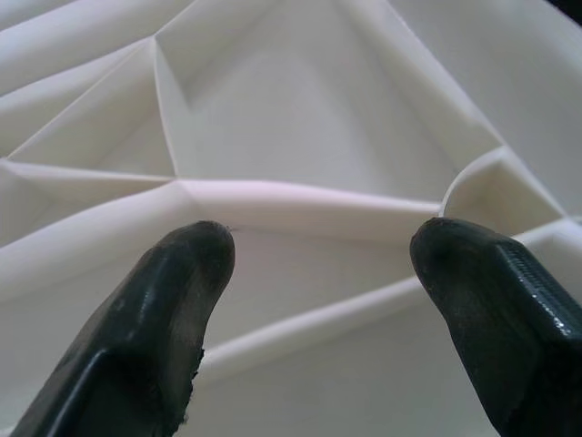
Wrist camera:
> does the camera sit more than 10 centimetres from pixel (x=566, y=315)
Nope.
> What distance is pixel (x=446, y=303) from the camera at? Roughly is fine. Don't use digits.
Nine centimetres.
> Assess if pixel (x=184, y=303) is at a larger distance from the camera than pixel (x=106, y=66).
Nope.
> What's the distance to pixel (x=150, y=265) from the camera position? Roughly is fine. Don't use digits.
Seven centimetres.
